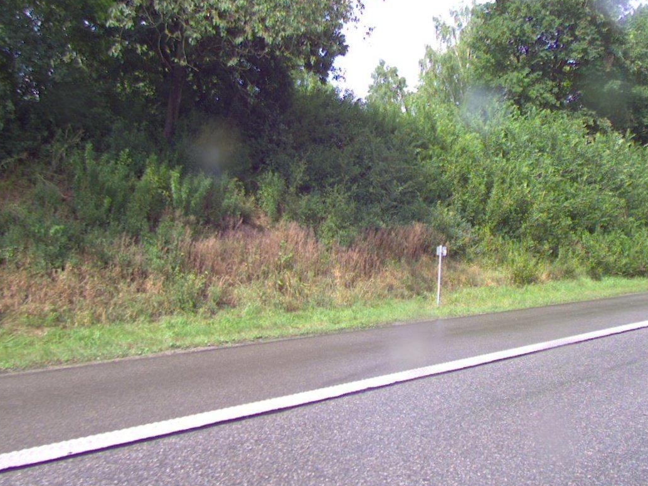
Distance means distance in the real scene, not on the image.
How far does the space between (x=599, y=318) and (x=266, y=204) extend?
8632mm

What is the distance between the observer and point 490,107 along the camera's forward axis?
31.0 metres

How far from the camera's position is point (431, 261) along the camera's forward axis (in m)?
18.4

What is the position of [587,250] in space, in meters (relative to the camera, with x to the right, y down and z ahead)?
(9.88, 0.26, 24.17)

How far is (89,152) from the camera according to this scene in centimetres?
1448

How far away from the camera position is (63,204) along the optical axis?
12.6 metres

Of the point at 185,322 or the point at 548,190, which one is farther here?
the point at 548,190

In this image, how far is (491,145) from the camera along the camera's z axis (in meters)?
22.7

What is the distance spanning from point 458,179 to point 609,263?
7.71m

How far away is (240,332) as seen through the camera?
9656 mm

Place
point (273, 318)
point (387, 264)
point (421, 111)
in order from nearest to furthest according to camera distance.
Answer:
point (273, 318), point (387, 264), point (421, 111)

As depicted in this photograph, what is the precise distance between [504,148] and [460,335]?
17.4 m

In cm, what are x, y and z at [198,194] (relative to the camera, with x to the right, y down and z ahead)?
(-292, -110, 1425)

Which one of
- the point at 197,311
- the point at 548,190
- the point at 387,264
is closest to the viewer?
the point at 197,311

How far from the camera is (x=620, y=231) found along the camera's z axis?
26.1 metres

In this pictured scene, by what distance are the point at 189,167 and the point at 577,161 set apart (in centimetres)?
1699

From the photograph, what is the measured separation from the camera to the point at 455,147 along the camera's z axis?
72.3 feet

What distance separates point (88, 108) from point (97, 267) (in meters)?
5.51

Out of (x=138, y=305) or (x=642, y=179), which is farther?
(x=642, y=179)

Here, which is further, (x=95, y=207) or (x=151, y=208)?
(x=151, y=208)

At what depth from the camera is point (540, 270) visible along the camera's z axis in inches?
851

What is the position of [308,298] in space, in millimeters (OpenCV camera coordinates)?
(-349, 1206, 14111)

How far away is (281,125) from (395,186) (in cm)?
400
